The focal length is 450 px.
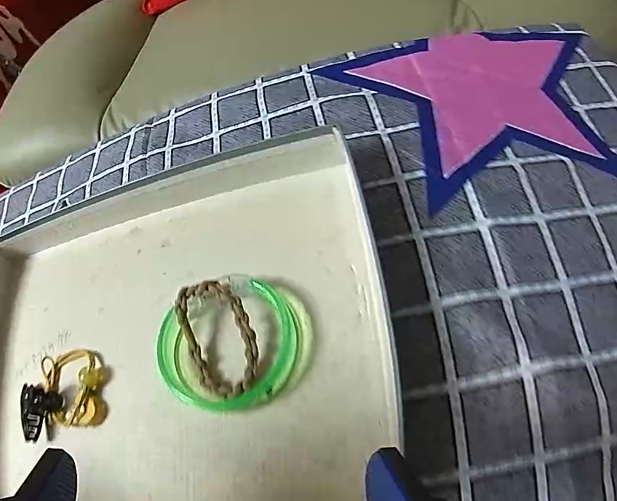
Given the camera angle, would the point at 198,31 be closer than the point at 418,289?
No

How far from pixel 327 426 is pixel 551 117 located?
0.256 m

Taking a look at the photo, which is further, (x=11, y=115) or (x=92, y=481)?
(x=11, y=115)

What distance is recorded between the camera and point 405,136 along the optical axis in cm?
28.7

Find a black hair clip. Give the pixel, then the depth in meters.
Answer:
(36, 410), 0.228 meters

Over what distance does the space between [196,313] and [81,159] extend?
0.223 meters

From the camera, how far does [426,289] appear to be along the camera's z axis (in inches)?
9.15

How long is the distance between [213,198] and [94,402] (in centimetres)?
15.3

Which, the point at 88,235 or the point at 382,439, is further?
the point at 88,235

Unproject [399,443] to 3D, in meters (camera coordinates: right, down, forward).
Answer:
(0.040, 0.077, 0.169)

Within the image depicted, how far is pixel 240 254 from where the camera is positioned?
0.268 metres

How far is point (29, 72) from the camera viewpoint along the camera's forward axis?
0.627 m

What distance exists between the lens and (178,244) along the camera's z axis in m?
0.282

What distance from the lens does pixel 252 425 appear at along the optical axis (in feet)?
0.698

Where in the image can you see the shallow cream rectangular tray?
[381,352]

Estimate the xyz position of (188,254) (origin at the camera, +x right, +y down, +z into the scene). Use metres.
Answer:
(-0.075, 0.002, 0.276)

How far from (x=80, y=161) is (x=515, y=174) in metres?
0.355

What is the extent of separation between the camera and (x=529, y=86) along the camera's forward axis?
292 mm

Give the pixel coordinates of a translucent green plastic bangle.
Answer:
(236, 345)

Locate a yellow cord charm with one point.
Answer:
(86,388)

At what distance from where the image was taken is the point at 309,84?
13.19 inches
